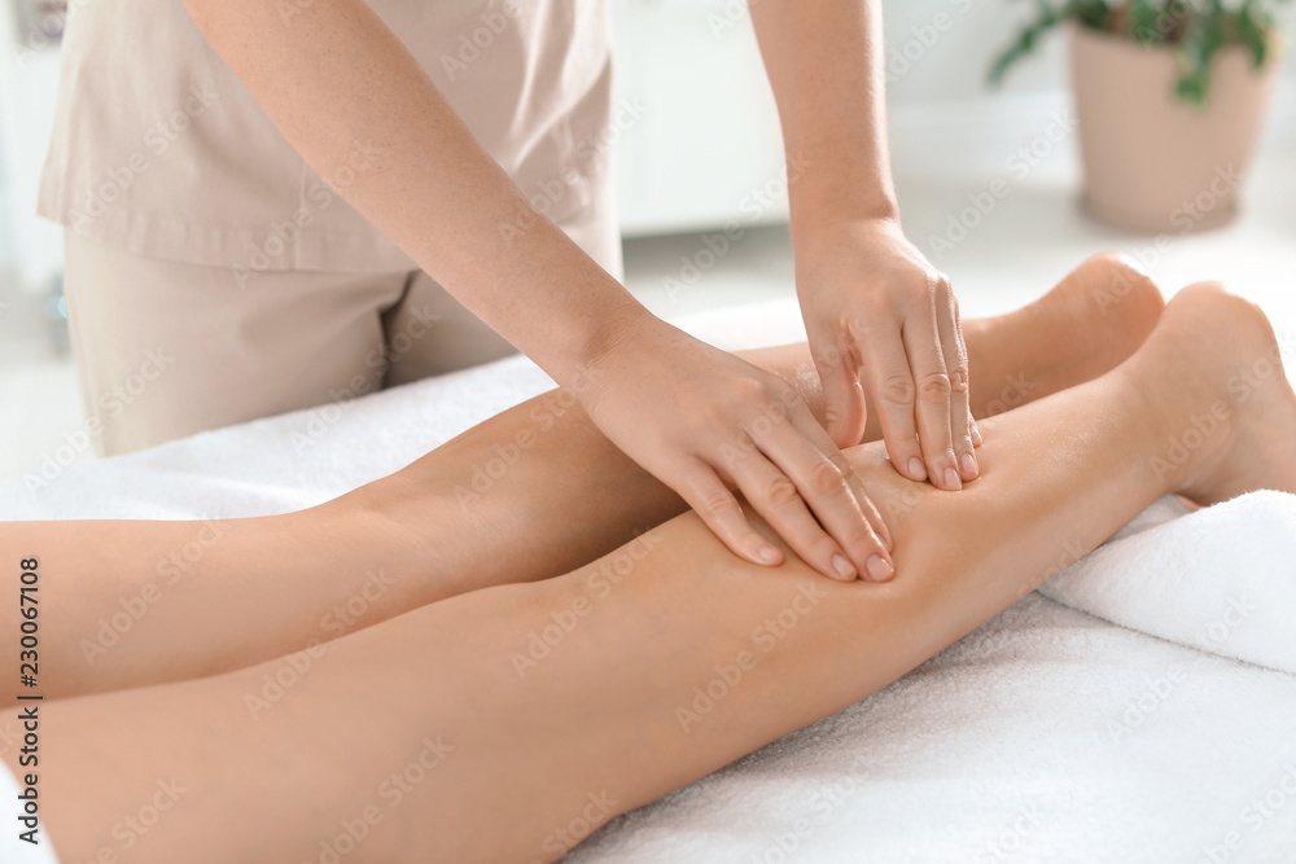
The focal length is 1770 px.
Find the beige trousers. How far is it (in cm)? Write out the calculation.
Pixel: (246, 340)
Edge pixels: (75, 347), (616, 258)
Span in the image = √((616 − 75)² + (347 − 258)²) = 548 px
Actual span ≈ 38.6 cm
Distance from the camera = focal length × actual span / span in the image = 1770 × 38.6 / 548 = 124.7 cm
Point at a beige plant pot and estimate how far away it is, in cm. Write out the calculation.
Pixel: (1163, 134)
Edge pixels: (1072, 56), (1235, 196)
Span in the image = √((1235 − 1072)² + (196 − 56)²) = 215 px
Actual span ≈ 29.6 cm
Distance from the camera = focal length × actual span / span in the image = 1770 × 29.6 / 215 = 243.7 cm
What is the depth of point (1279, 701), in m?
0.984
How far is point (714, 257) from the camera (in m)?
2.499
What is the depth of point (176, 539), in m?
0.973
